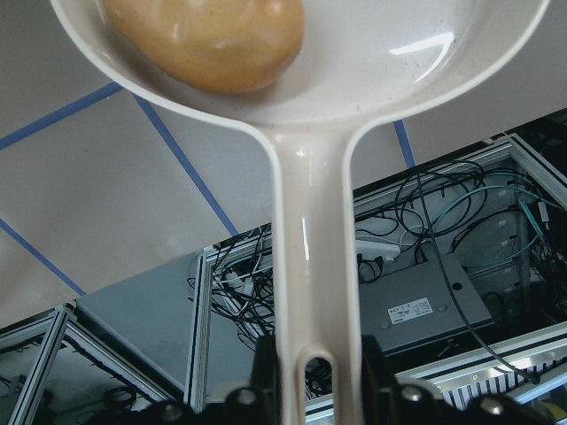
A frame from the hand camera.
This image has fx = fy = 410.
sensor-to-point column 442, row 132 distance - 48.3 centimeters.
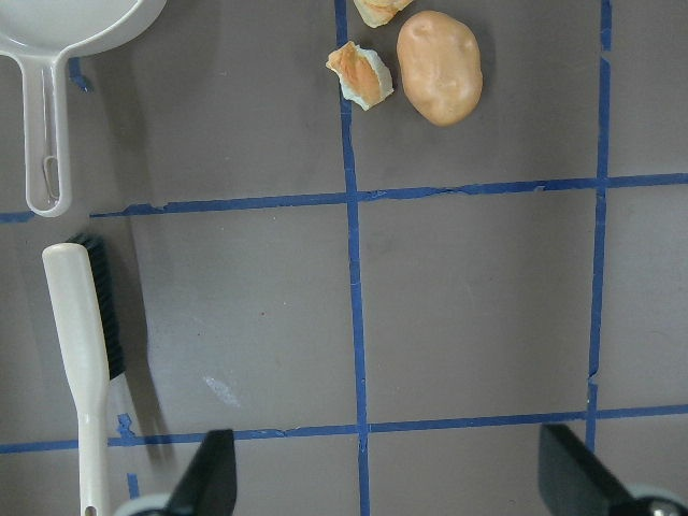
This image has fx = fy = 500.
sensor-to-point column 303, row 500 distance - 53.2 centimeters.
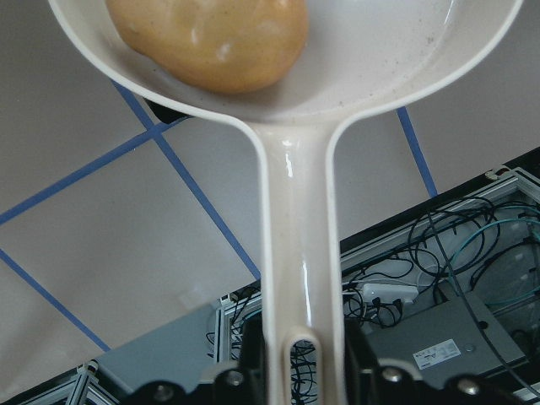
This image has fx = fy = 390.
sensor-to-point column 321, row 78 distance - 22.0 centimeters.
